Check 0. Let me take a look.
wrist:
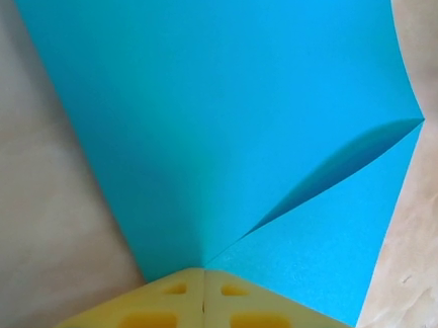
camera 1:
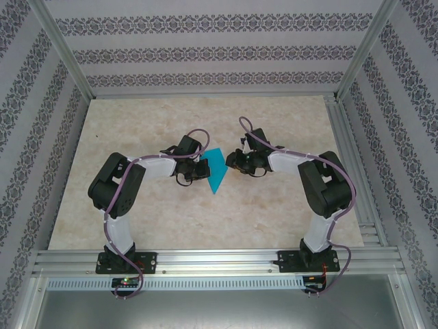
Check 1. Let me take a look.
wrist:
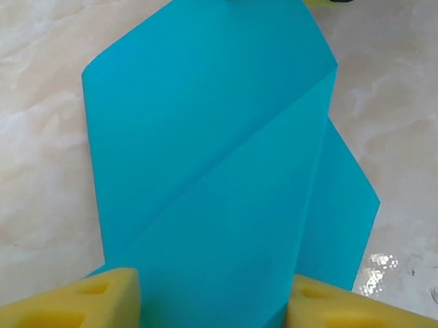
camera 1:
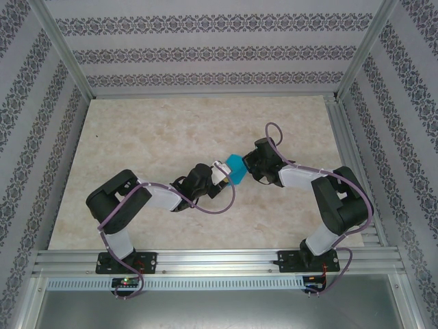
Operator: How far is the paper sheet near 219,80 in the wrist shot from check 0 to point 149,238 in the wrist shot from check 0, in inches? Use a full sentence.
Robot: The straight-line distance between the paper sheet near 219,80 in the wrist shot from check 0 and point 149,238 in the wrist shot from check 0 is 1.5 inches.
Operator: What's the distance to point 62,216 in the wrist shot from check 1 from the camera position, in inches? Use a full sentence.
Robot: In camera coordinates, point 62,216 in the wrist shot from check 1 has a depth of 6.1 inches.
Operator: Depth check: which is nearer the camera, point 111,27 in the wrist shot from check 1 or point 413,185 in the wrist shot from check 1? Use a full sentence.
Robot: Weighing point 111,27 in the wrist shot from check 1 against point 413,185 in the wrist shot from check 1 for camera distance, the nearer is point 413,185 in the wrist shot from check 1.
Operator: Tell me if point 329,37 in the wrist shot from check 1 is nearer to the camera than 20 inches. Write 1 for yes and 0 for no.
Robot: 1
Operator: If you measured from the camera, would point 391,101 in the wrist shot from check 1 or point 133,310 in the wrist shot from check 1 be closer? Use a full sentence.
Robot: Looking at point 391,101 in the wrist shot from check 1 and point 133,310 in the wrist shot from check 1, what sits nearer the lens is point 133,310 in the wrist shot from check 1.
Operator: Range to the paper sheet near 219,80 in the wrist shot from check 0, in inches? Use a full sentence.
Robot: The camera sees the paper sheet near 219,80 in the wrist shot from check 0 at a depth of 3.4 inches.
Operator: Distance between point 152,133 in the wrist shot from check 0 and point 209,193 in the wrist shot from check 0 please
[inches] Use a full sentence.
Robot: The real-world distance between point 152,133 in the wrist shot from check 0 and point 209,193 in the wrist shot from check 0 is approximately 0.8 inches.
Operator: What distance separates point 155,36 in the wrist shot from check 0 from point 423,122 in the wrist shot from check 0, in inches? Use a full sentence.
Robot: distance from point 155,36 in the wrist shot from check 0 to point 423,122 in the wrist shot from check 0 is roughly 4.0 inches
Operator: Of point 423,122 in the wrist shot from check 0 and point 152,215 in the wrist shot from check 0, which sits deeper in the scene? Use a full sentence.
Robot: Ranking point 423,122 in the wrist shot from check 0 and point 152,215 in the wrist shot from check 0 by depth, the farther comes out as point 423,122 in the wrist shot from check 0.
